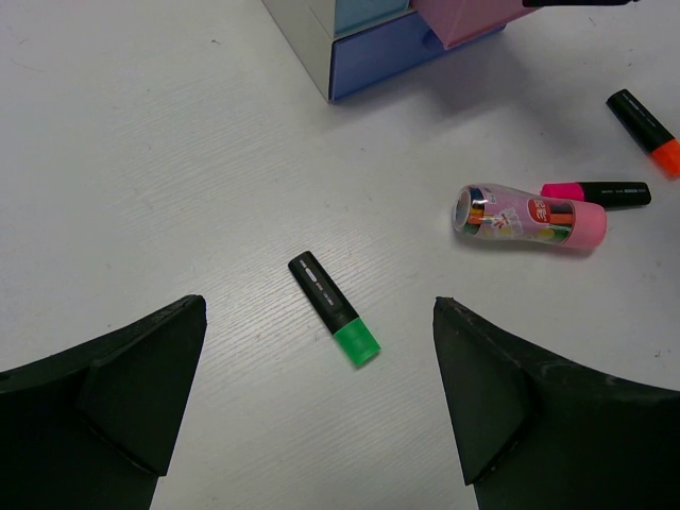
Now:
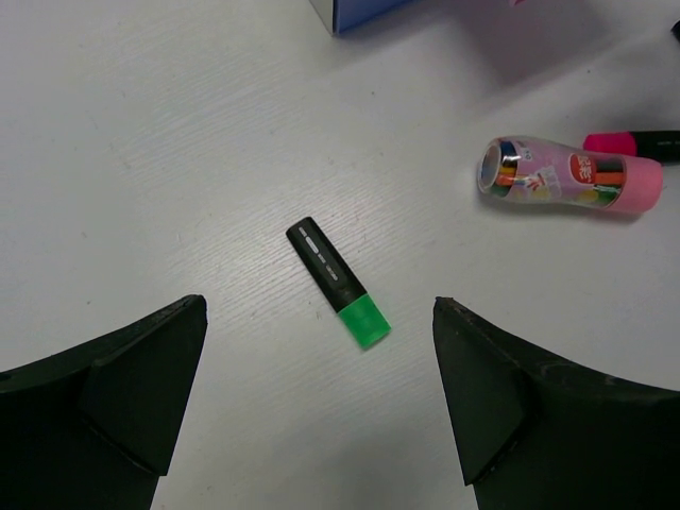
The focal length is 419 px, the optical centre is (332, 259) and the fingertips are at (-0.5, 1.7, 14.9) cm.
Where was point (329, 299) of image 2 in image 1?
[326, 322]
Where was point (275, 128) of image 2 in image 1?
[279, 176]
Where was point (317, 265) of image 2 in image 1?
[315, 292]
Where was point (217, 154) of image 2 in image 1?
[228, 198]
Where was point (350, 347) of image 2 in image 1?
[344, 367]
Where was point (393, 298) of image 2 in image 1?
[382, 322]
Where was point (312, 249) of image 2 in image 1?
[311, 278]
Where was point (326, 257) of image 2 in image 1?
[323, 285]
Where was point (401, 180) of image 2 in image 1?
[387, 221]
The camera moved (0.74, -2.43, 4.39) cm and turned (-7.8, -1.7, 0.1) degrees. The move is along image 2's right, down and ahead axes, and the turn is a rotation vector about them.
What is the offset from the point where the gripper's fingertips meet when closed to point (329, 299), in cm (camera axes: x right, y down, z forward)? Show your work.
Match in image 1: (326, 322)
Lens distortion: small
With the camera's turn undone = (326, 322) rotated by (7.8, 1.7, -0.1) degrees = (339, 264)
Disparity in y = 264 − 299 = -35 px
Pixels from centre = 264 − 259 = 5 px
Depth = (focal length × move down − pixels from centre × move ahead) ÷ disparity = (419 × (-2.43) − 5 × 4.39) ÷ (-35) = (-1018.17 − 21.95) ÷ (-35) = -1040.12 ÷ (-35) = 29.7 cm
Right of the camera = (x − centre x) × depth ÷ focal length = (329 − 332) × 29.7 ÷ 419 = -0.2 cm
Down from the camera = (y − centre y) × depth ÷ focal length = (299 − 259) × 29.7 ÷ 419 = 2.8 cm
From the fingertips = (right, down, depth) − fingertips = (-0.2, 2.8, 29.7) − (-0.5, 1.7, 14.9) = (0.3, 1.1, 14.8) cm
Is that point where the fingertips would close? no
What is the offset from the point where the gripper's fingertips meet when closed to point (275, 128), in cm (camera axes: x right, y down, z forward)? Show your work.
Match in image 1: (279, 176)
Lens distortion: small
With the camera's turn undone = (279, 176) rotated by (7.8, 1.7, -0.1) degrees = (290, 115)
Disparity in x = 290 − 275 = 15 px
Pixels from centre = 290 − 332 = -42 px
Depth = (focal length × move right − pixels from centre × move ahead) ÷ disparity = (419 × 0.74 − (-42) × 4.39) ÷ 15 = (310.06 − (-184.38)) ÷ 15 = 494.44 ÷ 15 = 33.0 cm
Right of the camera = (x − centre x) × depth ÷ focal length = (275 − 332) × 33.0 ÷ 419 = -4.5 cm
Down from the camera = (y − centre y) × depth ÷ focal length = (128 − 259) × 33.0 ÷ 419 = -10.3 cm
From the fingertips = (right, down, depth) − fingertips = (-4.5, -10.3, 33.0) − (-0.5, 1.7, 14.9) = (-4.0, -12.0, 18.1) cm
Is that point where the fingertips would close? no
